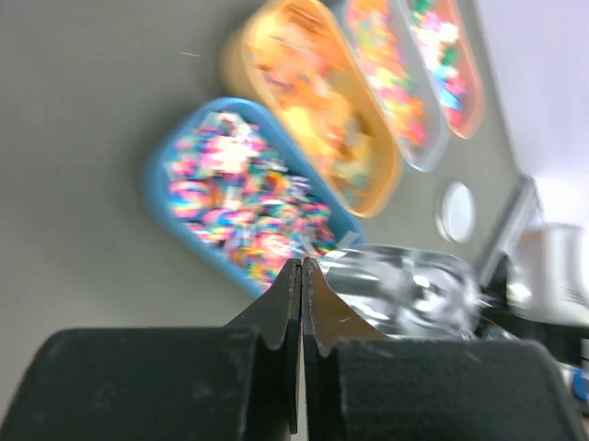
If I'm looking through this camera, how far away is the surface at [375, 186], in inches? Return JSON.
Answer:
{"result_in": 14.2}
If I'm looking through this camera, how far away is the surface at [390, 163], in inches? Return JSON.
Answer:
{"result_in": 14.3}
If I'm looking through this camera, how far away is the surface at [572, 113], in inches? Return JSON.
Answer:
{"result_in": 24.3}
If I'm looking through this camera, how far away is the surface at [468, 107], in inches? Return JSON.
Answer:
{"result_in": 19.1}
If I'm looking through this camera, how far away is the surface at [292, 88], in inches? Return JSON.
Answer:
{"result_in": 11.7}
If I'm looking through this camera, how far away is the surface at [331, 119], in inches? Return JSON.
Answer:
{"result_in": 13.4}
